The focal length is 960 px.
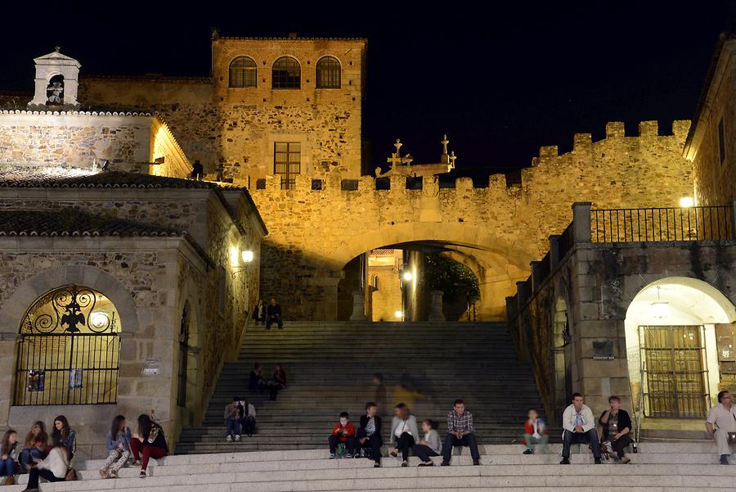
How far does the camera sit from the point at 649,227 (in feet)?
96.3

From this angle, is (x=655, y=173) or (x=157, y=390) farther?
(x=655, y=173)

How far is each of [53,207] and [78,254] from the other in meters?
3.16

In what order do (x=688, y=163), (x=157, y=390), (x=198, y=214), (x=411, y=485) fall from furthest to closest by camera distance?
(x=688, y=163)
(x=198, y=214)
(x=157, y=390)
(x=411, y=485)

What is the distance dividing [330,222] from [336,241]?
66cm

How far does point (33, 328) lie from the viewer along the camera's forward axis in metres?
18.0

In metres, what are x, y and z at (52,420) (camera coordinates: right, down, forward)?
(-5.43, 3.00, 16.52)

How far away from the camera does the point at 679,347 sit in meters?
18.1

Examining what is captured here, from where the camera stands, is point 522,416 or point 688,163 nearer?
point 522,416

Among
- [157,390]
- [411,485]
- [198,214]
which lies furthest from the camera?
[198,214]

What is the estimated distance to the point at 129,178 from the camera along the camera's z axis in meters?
21.0

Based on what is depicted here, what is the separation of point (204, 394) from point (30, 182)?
19.1ft

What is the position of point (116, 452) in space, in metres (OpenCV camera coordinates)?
(-3.77, 3.09, 14.39)

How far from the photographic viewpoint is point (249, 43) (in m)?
34.0

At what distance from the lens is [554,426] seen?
19.2 m

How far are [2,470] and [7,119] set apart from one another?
42.9 feet

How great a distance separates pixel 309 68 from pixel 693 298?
758 inches

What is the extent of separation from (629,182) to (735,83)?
42.1ft

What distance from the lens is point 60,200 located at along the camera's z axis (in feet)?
65.8

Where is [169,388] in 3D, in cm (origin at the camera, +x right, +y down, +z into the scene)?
(-349, 250, 1688)

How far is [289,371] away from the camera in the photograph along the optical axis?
21.6m

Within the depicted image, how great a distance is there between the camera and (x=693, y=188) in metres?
29.9

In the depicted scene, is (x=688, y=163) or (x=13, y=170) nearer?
(x=13, y=170)
